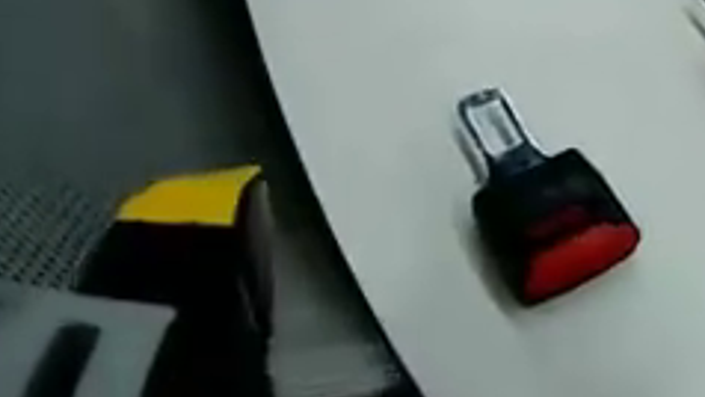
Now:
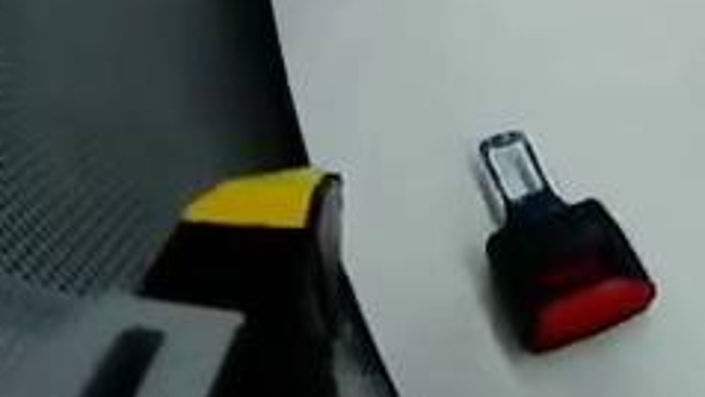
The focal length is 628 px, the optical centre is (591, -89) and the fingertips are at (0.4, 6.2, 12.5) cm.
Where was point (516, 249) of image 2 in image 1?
[501, 205]
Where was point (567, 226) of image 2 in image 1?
[549, 178]
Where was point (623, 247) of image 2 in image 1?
[606, 195]
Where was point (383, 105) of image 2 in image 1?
[360, 74]
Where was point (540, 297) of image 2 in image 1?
[529, 250]
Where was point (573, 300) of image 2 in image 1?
[561, 251]
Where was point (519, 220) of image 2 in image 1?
[502, 176]
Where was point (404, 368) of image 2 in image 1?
[401, 334]
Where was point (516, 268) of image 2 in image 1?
[503, 223]
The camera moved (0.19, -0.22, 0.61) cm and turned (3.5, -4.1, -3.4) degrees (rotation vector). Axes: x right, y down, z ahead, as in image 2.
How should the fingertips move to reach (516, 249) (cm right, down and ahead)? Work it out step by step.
In image 1: (501, 205)
Lens distortion: too large to triangulate
Depth by eye ≈ 19.4 cm
Right of the camera ≈ -2.6 cm
Down from the camera ≈ 11.7 cm
Offset = (right, down, depth) − fingertips = (-2.6, 11.7, 19.4) − (0.4, 6.2, 12.5) = (-3.0, 5.5, 6.9) cm
If I closed now, would that point be between the fingertips? no
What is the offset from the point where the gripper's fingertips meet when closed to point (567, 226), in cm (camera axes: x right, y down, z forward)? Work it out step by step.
In image 1: (549, 178)
Lens distortion: too large to triangulate
Depth by eye ≈ 20.1 cm
Right of the camera ≈ -0.9 cm
Down from the camera ≈ 11.1 cm
Offset = (right, down, depth) − fingertips = (-0.9, 11.1, 20.1) − (0.4, 6.2, 12.5) = (-1.3, 4.9, 7.6) cm
If I closed now, would that point be between the fingertips? no
